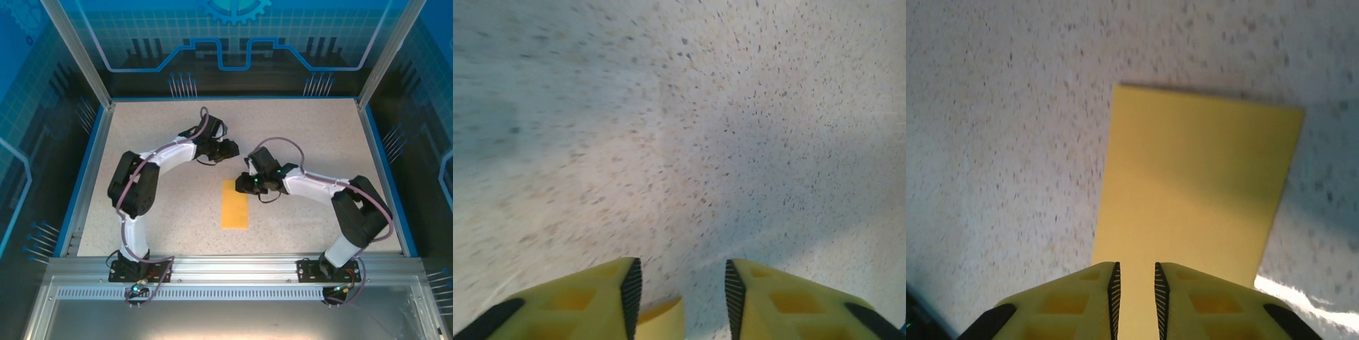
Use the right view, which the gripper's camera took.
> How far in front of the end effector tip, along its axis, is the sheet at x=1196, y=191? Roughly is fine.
roughly 5 centimetres
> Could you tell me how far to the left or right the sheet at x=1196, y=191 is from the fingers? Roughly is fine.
right: 3 centimetres
